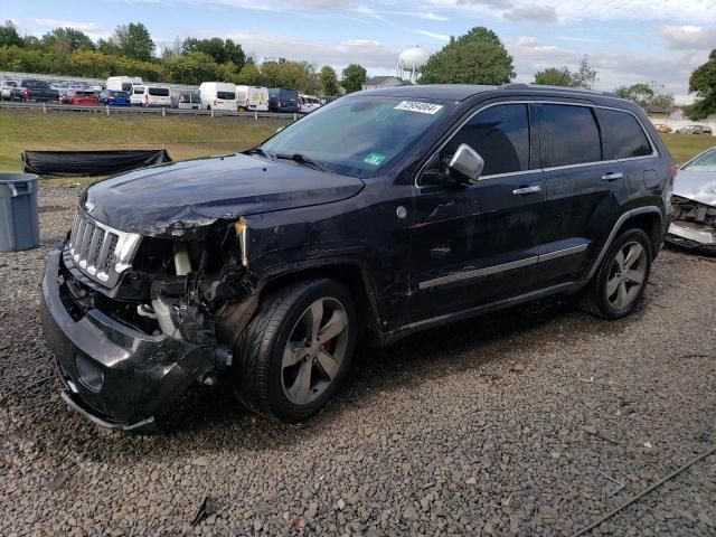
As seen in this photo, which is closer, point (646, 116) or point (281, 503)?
point (281, 503)

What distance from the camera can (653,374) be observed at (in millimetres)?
4434

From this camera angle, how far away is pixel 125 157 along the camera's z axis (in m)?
13.1

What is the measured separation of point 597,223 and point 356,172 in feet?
7.63

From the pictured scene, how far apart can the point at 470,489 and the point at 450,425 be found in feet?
1.93

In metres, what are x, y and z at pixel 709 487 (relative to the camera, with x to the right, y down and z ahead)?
(1.82, 1.13, 3.12)

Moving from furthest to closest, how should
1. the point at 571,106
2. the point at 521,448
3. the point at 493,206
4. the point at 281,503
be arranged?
the point at 571,106 > the point at 493,206 > the point at 521,448 > the point at 281,503

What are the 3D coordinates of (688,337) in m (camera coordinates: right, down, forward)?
(2.87, 0.60, 5.23)

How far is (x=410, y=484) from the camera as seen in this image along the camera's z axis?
2.96m

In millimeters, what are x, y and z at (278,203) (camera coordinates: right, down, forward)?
(-413, -338, 3111)

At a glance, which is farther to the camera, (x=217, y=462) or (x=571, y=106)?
(x=571, y=106)

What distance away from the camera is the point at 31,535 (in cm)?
253

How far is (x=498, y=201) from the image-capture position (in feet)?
13.2

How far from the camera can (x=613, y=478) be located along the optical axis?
313cm

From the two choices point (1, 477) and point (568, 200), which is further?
point (568, 200)

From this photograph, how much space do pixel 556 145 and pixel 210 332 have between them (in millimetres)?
3001

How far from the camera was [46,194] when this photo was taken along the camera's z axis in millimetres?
10906

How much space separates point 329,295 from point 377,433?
831 mm

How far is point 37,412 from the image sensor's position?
3416 millimetres

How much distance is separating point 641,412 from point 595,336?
1337 millimetres

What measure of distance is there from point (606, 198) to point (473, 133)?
1.58 meters

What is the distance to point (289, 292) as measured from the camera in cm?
315

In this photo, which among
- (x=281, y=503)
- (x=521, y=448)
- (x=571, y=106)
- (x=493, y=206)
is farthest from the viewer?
(x=571, y=106)
